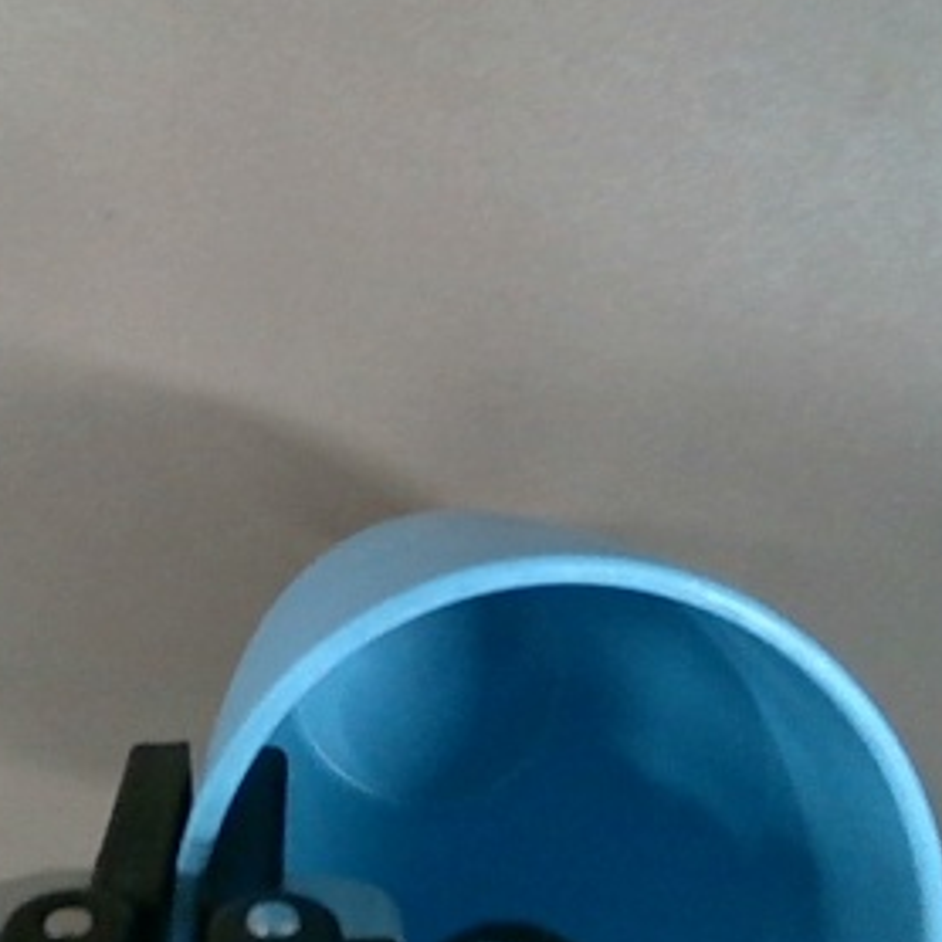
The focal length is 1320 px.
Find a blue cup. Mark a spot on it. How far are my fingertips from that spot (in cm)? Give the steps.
Where the fingertips would meet: pixel (202, 877), depth ~ 16.4 cm
Blue cup: pixel (550, 730), depth ~ 22.9 cm
Ahead = object depth - fingertip depth = 22.9 - 16.4 = 6.5 cm
Right of the fingertips ~ 5.7 cm
Down from the fingertips ~ -0.1 cm
Distance = sqrt(ahead**2 + right**2 + down**2) = sqrt(6.5**2 + 5.7**2 + (-0.1)**2) = 8.6 cm
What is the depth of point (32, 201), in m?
0.234
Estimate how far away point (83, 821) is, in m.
0.254
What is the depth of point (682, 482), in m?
0.242
